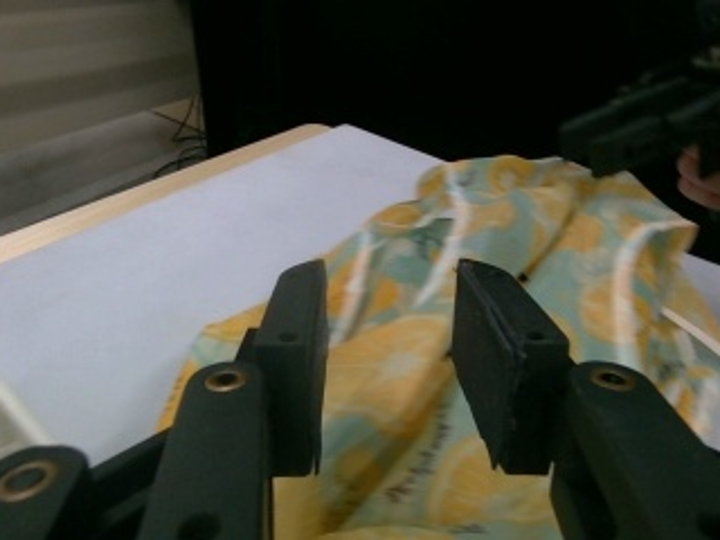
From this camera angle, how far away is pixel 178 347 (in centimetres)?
30.8

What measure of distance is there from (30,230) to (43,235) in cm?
1.7

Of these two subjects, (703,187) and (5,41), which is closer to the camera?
(703,187)

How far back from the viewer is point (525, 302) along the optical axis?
0.279 ft

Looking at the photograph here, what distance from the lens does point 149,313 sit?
0.327 meters

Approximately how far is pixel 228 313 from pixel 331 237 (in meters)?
0.126

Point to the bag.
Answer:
[496,259]

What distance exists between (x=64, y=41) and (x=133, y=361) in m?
1.398

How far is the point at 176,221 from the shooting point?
0.413 metres

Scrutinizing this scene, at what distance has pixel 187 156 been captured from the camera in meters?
1.845

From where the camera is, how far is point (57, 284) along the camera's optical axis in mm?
336

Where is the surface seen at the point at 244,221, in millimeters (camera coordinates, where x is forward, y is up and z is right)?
(427, 43, -102)

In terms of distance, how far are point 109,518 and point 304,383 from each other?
1.19 inches

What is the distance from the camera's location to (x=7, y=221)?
1.401 meters

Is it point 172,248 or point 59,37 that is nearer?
point 172,248

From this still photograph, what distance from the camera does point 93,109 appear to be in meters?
1.480

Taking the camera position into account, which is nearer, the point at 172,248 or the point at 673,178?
the point at 172,248

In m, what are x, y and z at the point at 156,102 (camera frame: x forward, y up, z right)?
(1.677, 0.586, -0.711)
